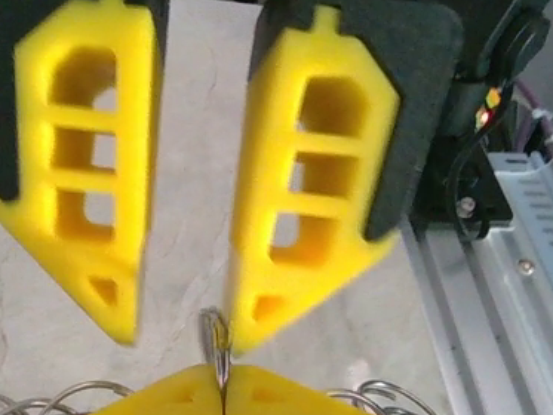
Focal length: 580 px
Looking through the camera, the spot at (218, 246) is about 35.8 cm away.
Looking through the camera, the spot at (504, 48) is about 34.3 cm away.
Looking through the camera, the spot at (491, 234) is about 40.3 cm away.
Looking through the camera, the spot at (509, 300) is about 37.1 cm away.
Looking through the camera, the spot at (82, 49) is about 8.2 cm away.
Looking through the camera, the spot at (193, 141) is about 41.1 cm away.
